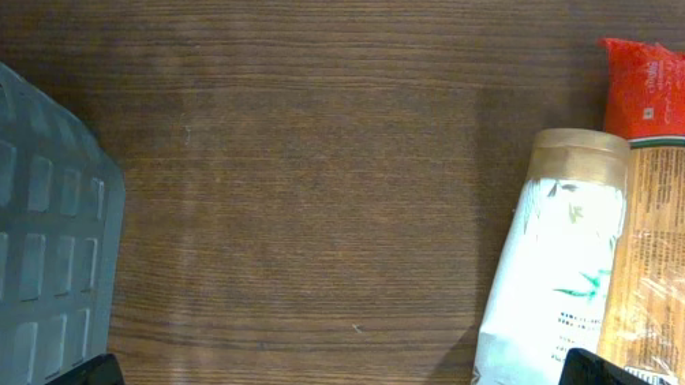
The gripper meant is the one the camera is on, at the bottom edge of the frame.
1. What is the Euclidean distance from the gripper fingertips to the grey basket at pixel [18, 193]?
15.4 cm
